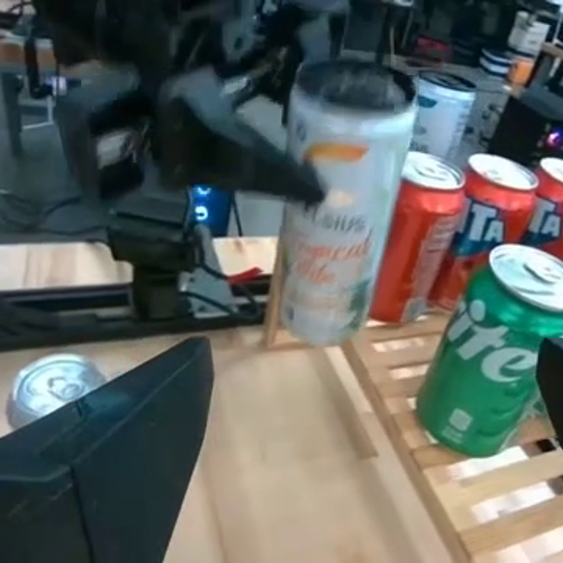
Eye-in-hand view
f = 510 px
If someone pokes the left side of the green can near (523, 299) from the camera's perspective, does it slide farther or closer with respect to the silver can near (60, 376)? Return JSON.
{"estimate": "farther"}

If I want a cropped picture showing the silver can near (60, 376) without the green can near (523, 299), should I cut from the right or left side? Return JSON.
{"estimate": "right"}

